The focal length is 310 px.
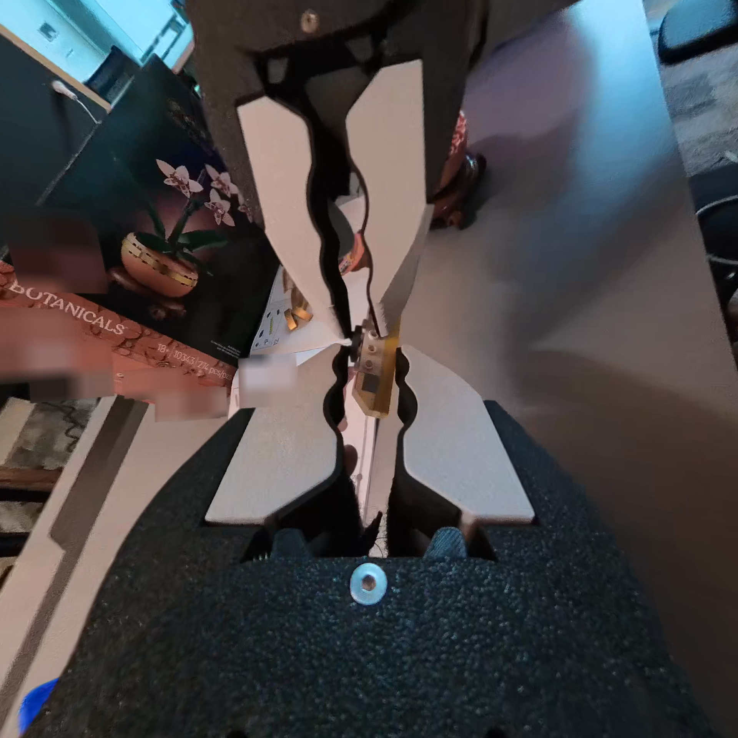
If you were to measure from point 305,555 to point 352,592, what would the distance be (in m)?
0.01

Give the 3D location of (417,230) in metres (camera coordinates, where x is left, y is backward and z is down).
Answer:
(-0.018, -0.114, -0.051)

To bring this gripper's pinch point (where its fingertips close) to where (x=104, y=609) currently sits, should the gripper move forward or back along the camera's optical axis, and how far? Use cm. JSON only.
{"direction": "back", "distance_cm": 9.3}

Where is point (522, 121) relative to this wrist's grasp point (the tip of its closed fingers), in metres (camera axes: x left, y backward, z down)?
(-0.134, -0.125, -0.207)

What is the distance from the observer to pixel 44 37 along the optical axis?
348.2 cm

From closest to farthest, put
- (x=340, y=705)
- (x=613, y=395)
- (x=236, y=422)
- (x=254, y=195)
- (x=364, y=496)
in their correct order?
(x=340, y=705) < (x=236, y=422) < (x=254, y=195) < (x=613, y=395) < (x=364, y=496)

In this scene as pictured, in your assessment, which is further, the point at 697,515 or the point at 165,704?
the point at 697,515

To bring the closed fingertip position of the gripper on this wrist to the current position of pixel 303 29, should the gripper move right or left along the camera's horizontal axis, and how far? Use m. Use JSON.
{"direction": "left", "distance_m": 0.021}

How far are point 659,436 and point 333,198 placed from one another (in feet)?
0.61

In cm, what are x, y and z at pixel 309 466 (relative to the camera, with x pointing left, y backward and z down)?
(1.4, -7.4, 2.3)

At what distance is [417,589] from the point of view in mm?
49

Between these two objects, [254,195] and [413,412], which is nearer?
[413,412]

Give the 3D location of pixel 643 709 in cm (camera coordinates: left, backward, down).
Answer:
(-3.3, -3.8, 4.2)

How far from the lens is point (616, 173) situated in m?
0.20

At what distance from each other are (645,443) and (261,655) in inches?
6.96

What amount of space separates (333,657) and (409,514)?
0.04m

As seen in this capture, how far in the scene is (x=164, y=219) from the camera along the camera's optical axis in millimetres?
283

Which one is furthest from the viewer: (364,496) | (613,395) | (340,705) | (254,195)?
(364,496)

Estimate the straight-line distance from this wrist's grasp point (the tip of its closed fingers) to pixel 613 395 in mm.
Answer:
128

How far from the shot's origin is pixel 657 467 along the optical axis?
13.9 cm

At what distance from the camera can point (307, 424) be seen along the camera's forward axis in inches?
3.39

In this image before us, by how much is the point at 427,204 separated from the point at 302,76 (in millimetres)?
67

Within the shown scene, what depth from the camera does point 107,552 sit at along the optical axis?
0.34 m

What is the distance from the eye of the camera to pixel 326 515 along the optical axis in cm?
7.3

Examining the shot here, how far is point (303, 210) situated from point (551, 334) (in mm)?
156

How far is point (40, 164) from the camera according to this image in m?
0.31

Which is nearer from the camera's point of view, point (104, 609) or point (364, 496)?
point (104, 609)
